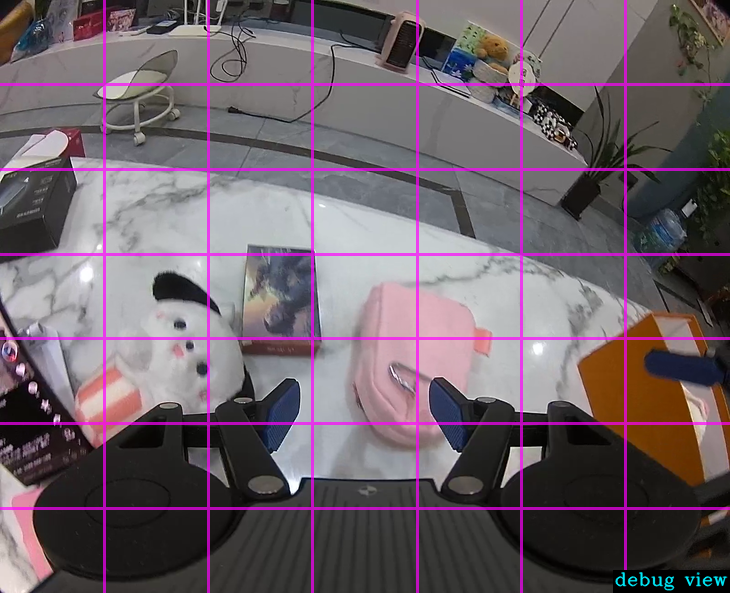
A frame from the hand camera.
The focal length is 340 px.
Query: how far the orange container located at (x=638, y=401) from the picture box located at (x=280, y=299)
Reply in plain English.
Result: The distance separating the orange container located at (x=638, y=401) and the picture box located at (x=280, y=299) is roughly 36.2 centimeters.
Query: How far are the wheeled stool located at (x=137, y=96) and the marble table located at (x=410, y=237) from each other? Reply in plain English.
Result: The Euclidean distance from the wheeled stool located at (x=137, y=96) to the marble table located at (x=410, y=237) measures 107.6 centimeters.
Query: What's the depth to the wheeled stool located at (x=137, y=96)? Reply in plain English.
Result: The picture puts the wheeled stool located at (x=137, y=96) at a depth of 76.2 centimeters.
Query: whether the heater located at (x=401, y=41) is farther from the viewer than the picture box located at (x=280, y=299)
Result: yes
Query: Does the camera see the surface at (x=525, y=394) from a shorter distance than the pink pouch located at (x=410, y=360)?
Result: no
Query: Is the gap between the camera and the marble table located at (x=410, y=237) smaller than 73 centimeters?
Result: yes
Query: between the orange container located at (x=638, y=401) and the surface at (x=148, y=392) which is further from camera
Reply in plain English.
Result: Of the orange container located at (x=638, y=401) and the surface at (x=148, y=392), the one with the larger depth is the orange container located at (x=638, y=401).
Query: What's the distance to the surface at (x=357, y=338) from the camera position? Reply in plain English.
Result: The distance from the camera to the surface at (x=357, y=338) is 27.9 centimeters.
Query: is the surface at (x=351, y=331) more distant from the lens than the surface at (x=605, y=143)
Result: no
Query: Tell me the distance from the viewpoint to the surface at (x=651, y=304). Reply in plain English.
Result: The surface at (x=651, y=304) lies at roughly 142.8 centimeters from the camera.
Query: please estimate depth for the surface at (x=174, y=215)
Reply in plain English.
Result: The picture puts the surface at (x=174, y=215) at a depth of 28.7 centimeters.
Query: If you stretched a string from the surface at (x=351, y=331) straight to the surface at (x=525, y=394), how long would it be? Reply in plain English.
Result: The segment joining the surface at (x=351, y=331) and the surface at (x=525, y=394) has a length of 18.2 centimeters.
